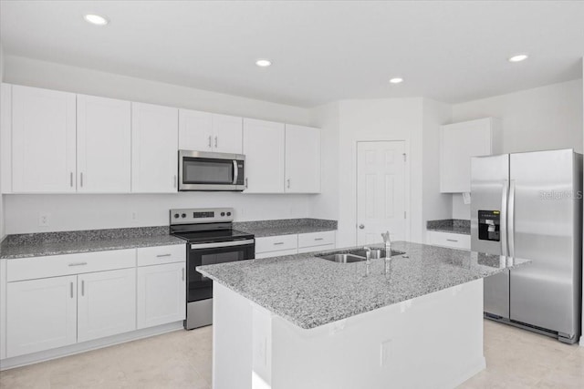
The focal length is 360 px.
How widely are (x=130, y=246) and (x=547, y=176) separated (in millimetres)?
3820

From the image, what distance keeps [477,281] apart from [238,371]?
1.77 meters

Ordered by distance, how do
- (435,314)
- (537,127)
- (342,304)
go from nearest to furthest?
1. (342,304)
2. (435,314)
3. (537,127)

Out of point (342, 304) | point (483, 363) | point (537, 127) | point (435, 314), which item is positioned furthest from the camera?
point (537, 127)

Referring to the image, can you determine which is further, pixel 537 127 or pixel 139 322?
pixel 537 127

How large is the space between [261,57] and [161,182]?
5.12 ft

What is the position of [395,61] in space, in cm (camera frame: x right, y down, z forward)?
(93, -119, 320)

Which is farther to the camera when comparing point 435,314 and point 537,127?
point 537,127

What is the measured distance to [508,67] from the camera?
333 centimetres

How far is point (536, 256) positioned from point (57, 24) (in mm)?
4404

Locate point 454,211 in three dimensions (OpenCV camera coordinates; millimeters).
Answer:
(2162, 230, 4738)

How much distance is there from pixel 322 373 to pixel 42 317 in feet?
7.73

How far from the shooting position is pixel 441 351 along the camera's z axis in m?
2.30

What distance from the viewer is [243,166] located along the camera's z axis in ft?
13.3

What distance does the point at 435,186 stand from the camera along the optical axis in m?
4.50

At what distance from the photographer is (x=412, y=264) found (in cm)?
223

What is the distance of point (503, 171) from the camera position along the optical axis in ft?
11.7

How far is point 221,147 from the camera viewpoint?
3.95 m

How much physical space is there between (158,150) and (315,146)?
206cm

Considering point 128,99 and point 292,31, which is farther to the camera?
point 128,99

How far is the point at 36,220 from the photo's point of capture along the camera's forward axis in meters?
3.24

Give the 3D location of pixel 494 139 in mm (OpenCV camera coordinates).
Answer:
(2345, -635, 4141)

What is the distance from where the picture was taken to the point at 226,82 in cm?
380
